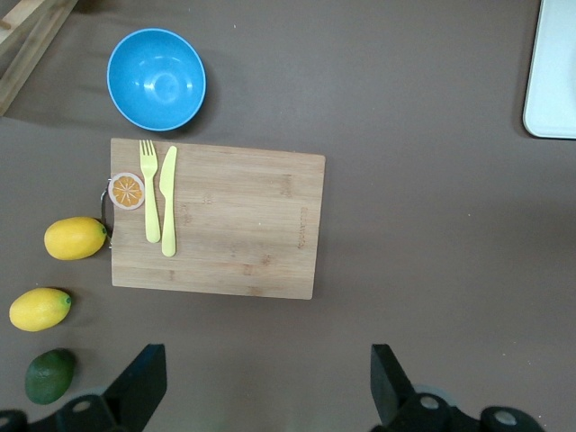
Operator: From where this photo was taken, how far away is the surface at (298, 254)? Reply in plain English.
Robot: Depth: 0.567m.
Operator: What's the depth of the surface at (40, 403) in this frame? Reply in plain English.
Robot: Depth: 0.552m.
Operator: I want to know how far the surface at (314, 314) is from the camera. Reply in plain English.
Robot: Approximately 0.597m.
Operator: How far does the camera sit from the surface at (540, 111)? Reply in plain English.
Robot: The camera is 0.549m from the surface at (540, 111).
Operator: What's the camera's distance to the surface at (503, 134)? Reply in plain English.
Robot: Its depth is about 0.558m.
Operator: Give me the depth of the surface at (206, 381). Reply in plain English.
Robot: Maybe 0.610m.
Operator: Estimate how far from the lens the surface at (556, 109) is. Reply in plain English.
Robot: Somewhere near 0.549m.
